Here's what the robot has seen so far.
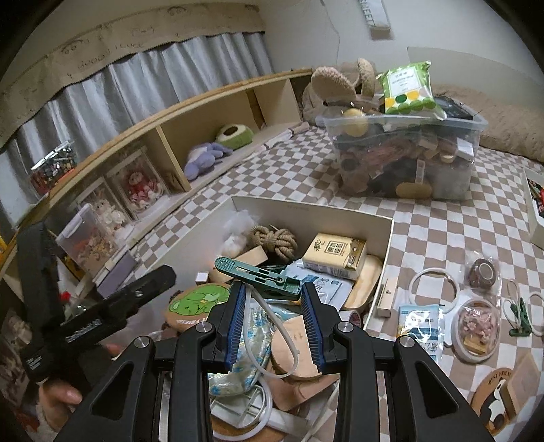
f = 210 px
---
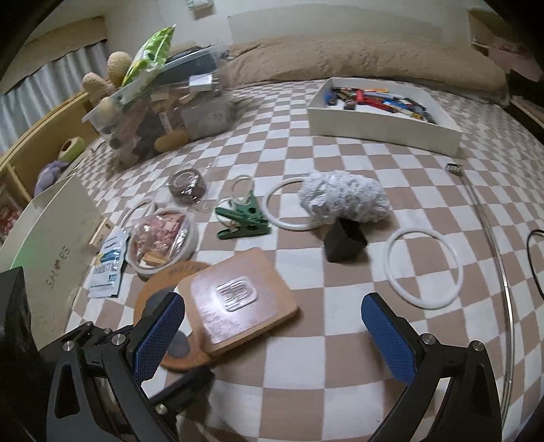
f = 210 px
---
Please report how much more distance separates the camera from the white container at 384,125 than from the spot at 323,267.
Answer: The white container at 384,125 is 9.4cm farther back.
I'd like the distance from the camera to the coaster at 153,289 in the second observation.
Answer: About 16.1cm.
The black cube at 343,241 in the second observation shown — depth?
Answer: 15.1cm, roughly.
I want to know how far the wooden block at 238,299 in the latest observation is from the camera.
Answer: Estimated at 13.8cm.
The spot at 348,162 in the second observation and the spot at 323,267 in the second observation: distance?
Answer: Just about 16.4cm.
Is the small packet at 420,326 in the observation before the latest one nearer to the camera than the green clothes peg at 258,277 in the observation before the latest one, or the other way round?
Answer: The green clothes peg.
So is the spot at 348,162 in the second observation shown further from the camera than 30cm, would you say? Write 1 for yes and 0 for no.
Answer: 0
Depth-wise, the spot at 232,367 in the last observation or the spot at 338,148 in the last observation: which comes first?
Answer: The spot at 232,367 in the last observation is in front.
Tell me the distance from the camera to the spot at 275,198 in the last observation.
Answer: 23.0cm.
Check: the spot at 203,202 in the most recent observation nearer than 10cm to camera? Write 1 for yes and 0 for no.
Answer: 0
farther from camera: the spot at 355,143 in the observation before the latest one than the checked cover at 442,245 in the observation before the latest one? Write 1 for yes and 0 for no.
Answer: 1
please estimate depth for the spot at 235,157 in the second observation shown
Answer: The spot at 235,157 in the second observation shown sits about 31.2cm away.
